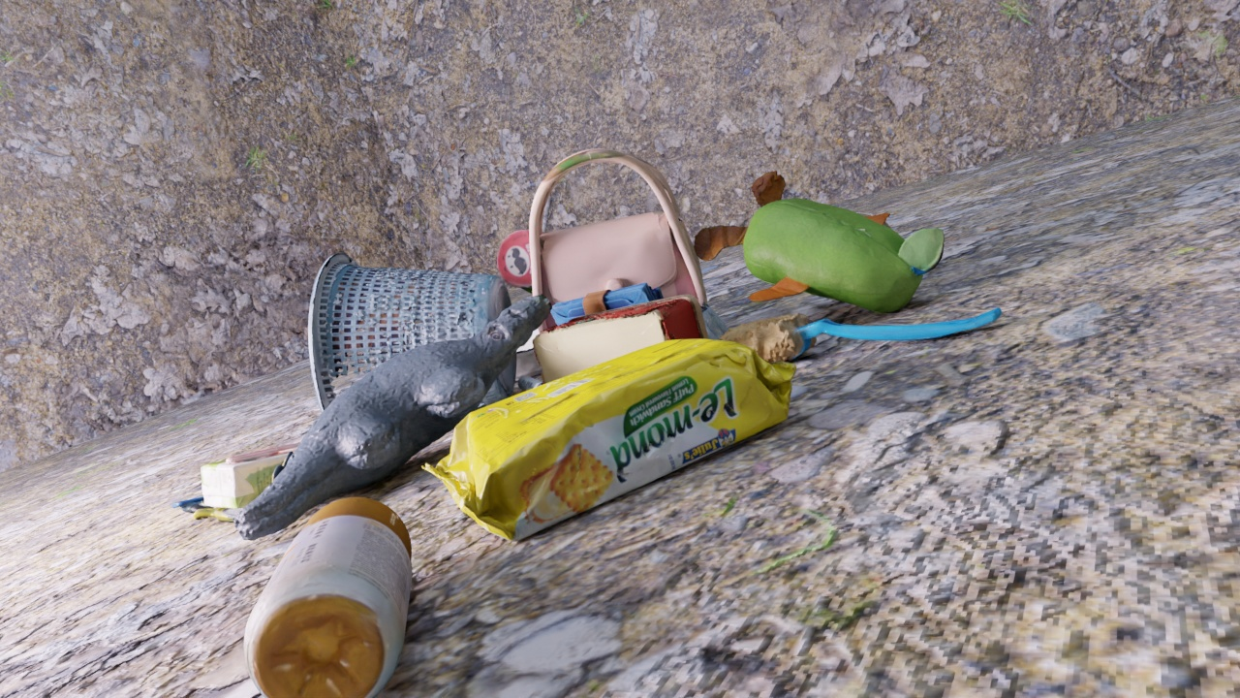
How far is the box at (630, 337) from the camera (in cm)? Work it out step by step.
Opposite edges: (536, 358), (702, 310)
True span parallel to the image plane: about 16.5 cm
Span in the image = sqrt((702 - 536)^2 + (358 - 310)^2) = 173 px
Focal length: about 890 px
Depth = focal length * true span / span in the image = 890 * 16.5 / 173 = 84.9 cm
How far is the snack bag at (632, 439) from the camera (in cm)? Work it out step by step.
Opposite edges: (460, 510), (793, 364)
True span parallel to the image plane: about 26.4 cm
Span in the image = sqrt((793 - 460)^2 + (510 - 364)^2) = 364 px
Depth = focal length * true span / span in the image = 890 * 26.4 / 364 = 64.5 cm
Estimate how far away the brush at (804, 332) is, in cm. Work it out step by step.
Opposite edges: (748, 346), (1001, 309)
True span parallel to the image plane: about 22.3 cm
Span in the image = sqrt((1001 - 748)^2 + (346 - 309)^2) = 256 px
Depth = focal length * true span / span in the image = 890 * 22.3 / 256 = 77.5 cm
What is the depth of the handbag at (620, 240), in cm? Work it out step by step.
Opposite edges: (529, 258), (698, 258)
True span parallel to the image plane: about 18.5 cm
Span in the image = 698 - 529 = 169 px
Depth = focal length * true span / span in the image = 890 * 18.5 / 169 = 97.4 cm
